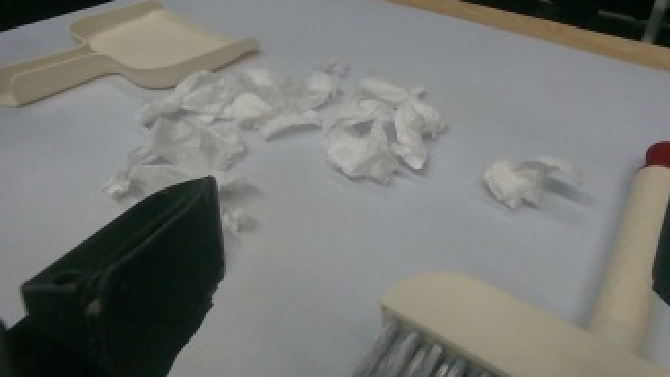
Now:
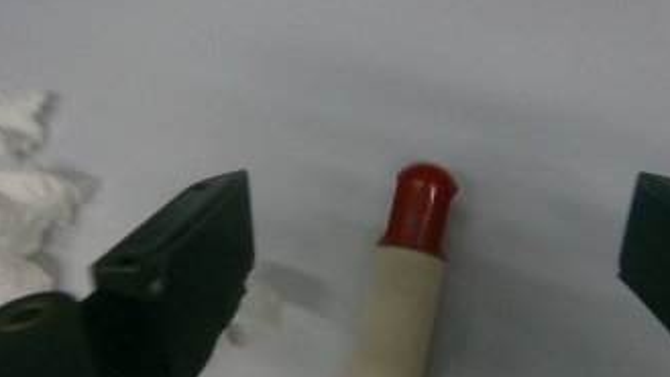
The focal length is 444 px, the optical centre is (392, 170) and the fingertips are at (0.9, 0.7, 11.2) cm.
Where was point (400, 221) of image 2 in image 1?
[661, 157]
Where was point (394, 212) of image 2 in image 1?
[657, 154]
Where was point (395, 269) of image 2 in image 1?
[662, 173]
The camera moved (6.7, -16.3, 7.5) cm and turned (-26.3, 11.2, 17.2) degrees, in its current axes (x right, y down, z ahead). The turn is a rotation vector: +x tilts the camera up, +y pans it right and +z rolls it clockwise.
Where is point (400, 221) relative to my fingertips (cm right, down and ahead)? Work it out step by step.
In image 1: (661, 157)
Lens distortion: small
Without the rotation = (661, 157) rotated by (26.3, -11.2, -17.2) degrees = (539, -128)
Disparity in y = -128 − 221 = -349 px
Pixels from centre = -128 − 170 = -298 px
Depth = (focal length × move down − pixels from centre × move ahead) ÷ disparity = (444 × (-16.3) − (-298) × 7.5) ÷ (-349) = (-7237.2 − (-2235)) ÷ (-349) = -5002.2 ÷ (-349) = 14.3 cm
Right of the camera = (x − centre x) × depth ÷ focal length = (400 − 392) × 14.3 ÷ 444 = 0.3 cm
Down from the camera = (y − centre y) × depth ÷ focal length = (221 − 170) × 14.3 ÷ 444 = 1.6 cm
Offset = (right, down, depth) − fingertips = (0.3, 1.6, 14.3) − (0.9, 0.7, 11.2) = (-0.6, 0.9, 3.1) cm
If I closed now, would that point be between the fingertips? no
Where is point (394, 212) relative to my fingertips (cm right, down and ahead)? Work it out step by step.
In image 1: (657, 154)
Lens distortion: small
Without the rotation = (657, 154) rotated by (26.3, -11.2, -17.2) degrees = (535, -130)
Disparity in y = -130 − 212 = -342 px
Pixels from centre = -130 − 170 = -300 px
Depth = (focal length × move down − pixels from centre × move ahead) ÷ disparity = (444 × (-16.3) − (-300) × 7.5) ÷ (-342) = (-7237.2 − (-2250)) ÷ (-342) = -4987.2 ÷ (-342) = 14.6 cm
Right of the camera = (x − centre x) × depth ÷ focal length = (394 − 392) × 14.6 ÷ 444 = 0.1 cm
Down from the camera = (y − centre y) × depth ÷ focal length = (212 − 170) × 14.6 ÷ 444 = 1.4 cm
Offset = (right, down, depth) − fingertips = (0.1, 1.4, 14.6) − (0.9, 0.7, 11.2) = (-0.8, 0.7, 3.4) cm
If I closed now, would that point be between the fingertips? no
